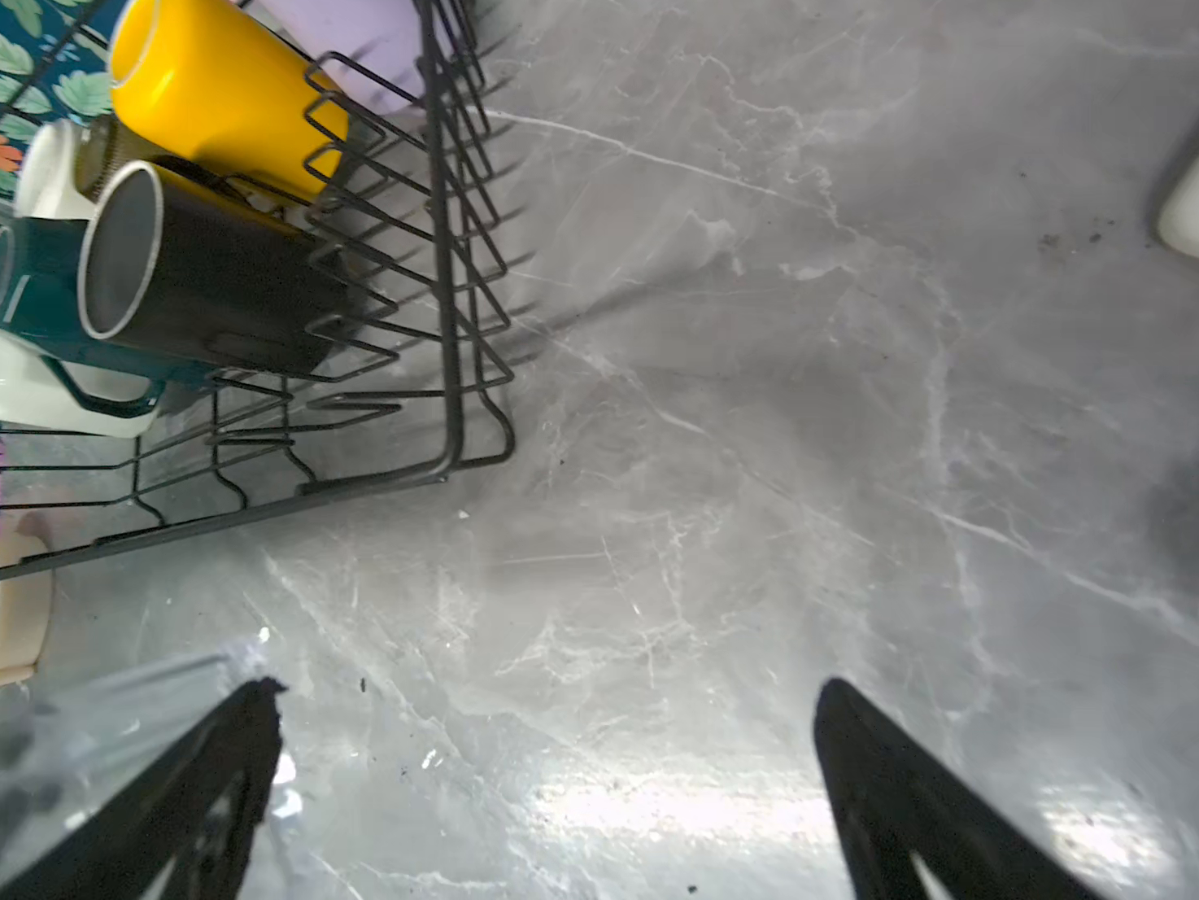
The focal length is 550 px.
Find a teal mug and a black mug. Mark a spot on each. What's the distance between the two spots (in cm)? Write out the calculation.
Teal mug: at (28, 284), depth ≈ 27.9 cm
Black mug: at (197, 281), depth ≈ 24.4 cm
Difference in the image plane ≈ 10.8 cm
Depth difference = 27.9 − 24.4 = 3.5 cm
Total distance = √(difference in the image plane² + depth difference²) = √(10.8² + 3.5²) = 11.4 cm
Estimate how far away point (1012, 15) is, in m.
0.192
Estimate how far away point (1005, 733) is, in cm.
16.7
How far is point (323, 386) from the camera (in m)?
0.355
